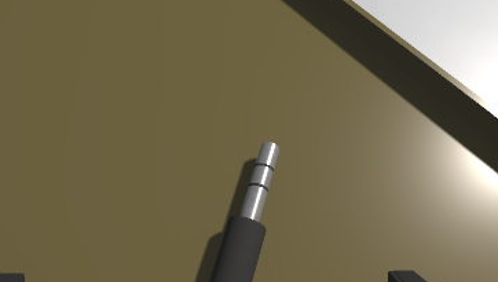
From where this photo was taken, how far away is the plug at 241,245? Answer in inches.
Maybe 6.9 inches.
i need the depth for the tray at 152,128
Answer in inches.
Approximately 8.0 inches.
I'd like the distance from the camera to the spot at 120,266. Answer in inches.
Somewhere near 7.1 inches.
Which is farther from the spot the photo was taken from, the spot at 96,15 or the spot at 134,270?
The spot at 96,15 is further away.
